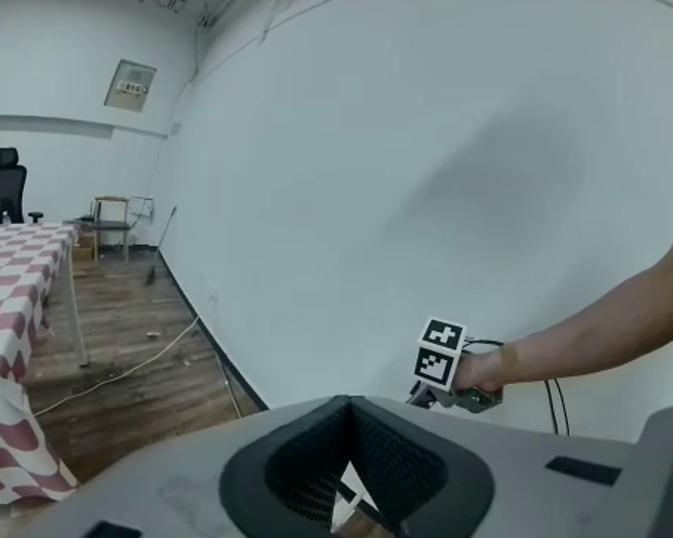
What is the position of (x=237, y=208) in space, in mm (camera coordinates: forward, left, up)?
(1123, 517, 325)

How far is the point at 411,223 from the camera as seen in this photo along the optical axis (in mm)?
574

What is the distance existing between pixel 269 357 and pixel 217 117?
1.69 m

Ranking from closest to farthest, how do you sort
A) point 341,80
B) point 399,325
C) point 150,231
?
point 399,325
point 341,80
point 150,231

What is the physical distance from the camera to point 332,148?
74.0 centimetres

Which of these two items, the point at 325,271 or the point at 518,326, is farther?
the point at 325,271

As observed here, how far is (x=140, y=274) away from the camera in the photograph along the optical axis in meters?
1.85

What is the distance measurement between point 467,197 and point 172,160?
2.84 metres

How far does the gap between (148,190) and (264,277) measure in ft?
8.36

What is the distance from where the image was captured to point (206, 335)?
139.3 centimetres

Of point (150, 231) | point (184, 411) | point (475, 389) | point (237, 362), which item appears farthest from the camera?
point (150, 231)

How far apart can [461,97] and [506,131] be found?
0.16 meters

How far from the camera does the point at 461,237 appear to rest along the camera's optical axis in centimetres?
49.6

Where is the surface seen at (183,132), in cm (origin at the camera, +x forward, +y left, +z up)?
(196.2, 162.4, 147.6)

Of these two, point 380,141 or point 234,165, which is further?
point 234,165

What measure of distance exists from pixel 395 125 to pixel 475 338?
62.8 cm

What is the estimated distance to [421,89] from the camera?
0.55 metres

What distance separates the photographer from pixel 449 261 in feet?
1.68

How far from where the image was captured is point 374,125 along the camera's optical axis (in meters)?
0.64

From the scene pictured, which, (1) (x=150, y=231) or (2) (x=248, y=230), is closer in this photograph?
(2) (x=248, y=230)

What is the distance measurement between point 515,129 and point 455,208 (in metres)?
0.25

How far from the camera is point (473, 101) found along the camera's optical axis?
46.2 cm

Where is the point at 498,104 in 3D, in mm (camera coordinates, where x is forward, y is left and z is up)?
(423, -400, 426)
